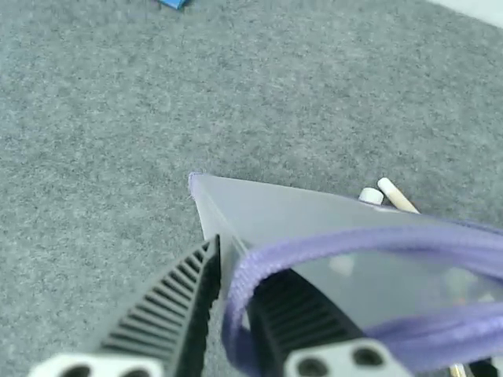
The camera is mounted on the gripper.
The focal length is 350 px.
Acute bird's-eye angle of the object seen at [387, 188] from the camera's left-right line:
52°
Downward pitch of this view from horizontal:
71°
